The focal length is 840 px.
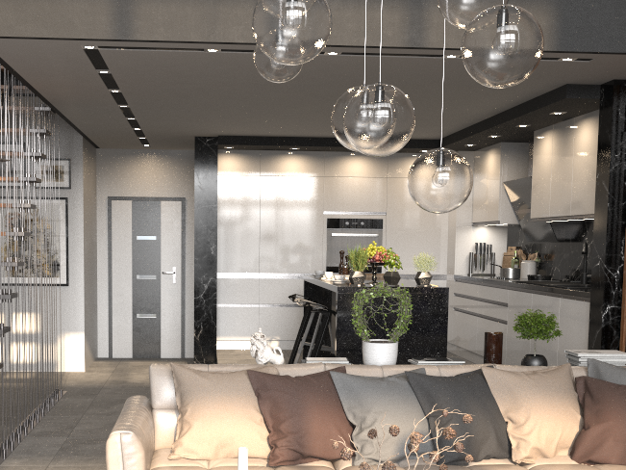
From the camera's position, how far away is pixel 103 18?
16.2ft

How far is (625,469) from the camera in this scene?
4.17 metres

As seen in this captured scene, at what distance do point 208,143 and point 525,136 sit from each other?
3337mm

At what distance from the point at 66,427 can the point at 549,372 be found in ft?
12.6

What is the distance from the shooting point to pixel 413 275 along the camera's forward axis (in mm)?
10022

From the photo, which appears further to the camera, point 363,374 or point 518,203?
point 518,203

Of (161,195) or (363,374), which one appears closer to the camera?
(363,374)

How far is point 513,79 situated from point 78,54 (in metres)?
3.48

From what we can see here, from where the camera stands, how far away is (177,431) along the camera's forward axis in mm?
4250

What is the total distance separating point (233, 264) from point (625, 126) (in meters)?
4.85

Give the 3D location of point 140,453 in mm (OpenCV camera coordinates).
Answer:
(-792, 1001, 3760)

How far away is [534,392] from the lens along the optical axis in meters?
4.47

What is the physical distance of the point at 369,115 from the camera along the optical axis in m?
2.77

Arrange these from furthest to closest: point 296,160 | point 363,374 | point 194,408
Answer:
point 296,160, point 363,374, point 194,408

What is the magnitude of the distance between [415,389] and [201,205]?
17.5 ft

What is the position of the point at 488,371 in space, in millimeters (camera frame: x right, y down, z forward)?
(945, 739, 4575)

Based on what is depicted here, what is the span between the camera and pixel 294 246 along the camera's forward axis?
9825 mm

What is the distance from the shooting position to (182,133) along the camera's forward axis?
9110 mm

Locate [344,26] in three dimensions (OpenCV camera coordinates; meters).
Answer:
(0.18, -1.21, 5.11)

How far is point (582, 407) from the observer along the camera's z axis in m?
4.77

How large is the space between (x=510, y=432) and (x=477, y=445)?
206 millimetres

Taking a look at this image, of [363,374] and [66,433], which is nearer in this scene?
[363,374]

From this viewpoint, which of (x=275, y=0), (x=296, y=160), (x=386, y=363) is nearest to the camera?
(x=275, y=0)
